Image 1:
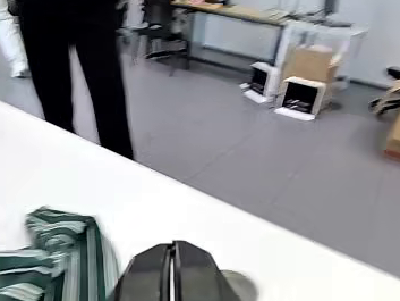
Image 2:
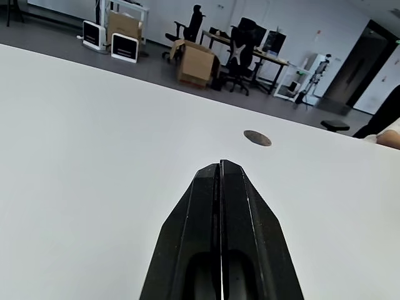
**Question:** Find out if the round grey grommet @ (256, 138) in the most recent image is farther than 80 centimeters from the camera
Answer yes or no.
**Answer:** No

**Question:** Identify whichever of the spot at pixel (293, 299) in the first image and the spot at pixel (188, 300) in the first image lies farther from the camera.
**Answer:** The spot at pixel (293, 299) in the first image.

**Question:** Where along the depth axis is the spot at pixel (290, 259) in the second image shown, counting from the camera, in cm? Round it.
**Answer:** 5 centimeters or so.

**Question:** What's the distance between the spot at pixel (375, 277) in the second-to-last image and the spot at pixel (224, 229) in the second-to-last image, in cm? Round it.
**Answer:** About 17 centimeters apart.

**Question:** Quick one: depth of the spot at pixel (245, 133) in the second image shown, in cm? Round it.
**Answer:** It's roughly 37 centimeters from the lens.

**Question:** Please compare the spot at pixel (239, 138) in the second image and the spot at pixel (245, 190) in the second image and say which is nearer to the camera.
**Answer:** The spot at pixel (245, 190) in the second image.

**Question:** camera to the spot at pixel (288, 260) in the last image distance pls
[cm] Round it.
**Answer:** Around 5 centimeters.

